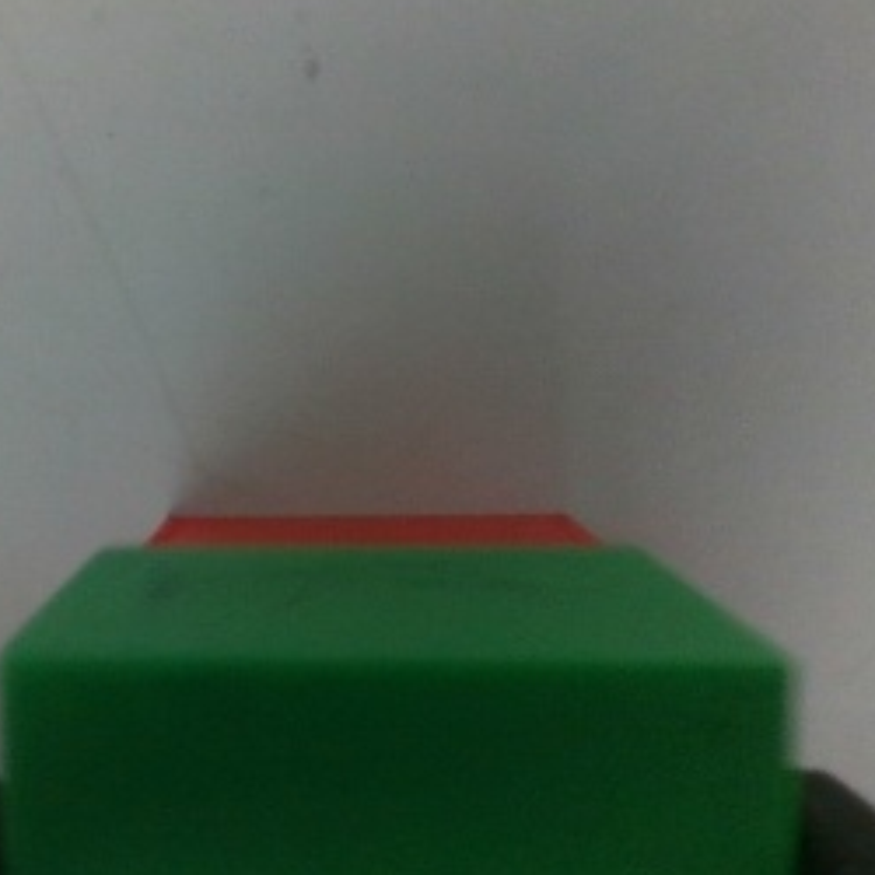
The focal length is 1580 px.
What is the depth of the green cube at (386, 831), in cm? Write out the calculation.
True size ≈ 5.2 cm
Endpoints: (1, 831), (792, 831)
Apparent size = 792 - 1 = 791 px
Distance from the camera = focal length × true size / apparent size = 1580 × 5.2 / 791 = 10.4 cm
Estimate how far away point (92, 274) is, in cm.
18.6
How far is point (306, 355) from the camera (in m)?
0.187
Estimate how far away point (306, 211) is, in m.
0.186
